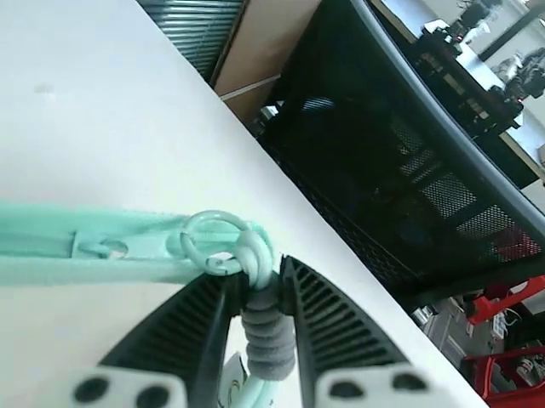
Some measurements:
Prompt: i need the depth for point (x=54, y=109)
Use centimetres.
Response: Estimated at 36 centimetres.

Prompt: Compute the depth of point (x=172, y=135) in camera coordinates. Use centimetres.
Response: I'd estimate 42 centimetres.

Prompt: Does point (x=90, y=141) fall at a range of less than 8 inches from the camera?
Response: Nope

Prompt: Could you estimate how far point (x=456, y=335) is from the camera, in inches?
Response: Maybe 63 inches.

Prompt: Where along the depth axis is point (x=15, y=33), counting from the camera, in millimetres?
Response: Around 380 millimetres.

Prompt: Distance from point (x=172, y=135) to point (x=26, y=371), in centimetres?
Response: Just about 26 centimetres.

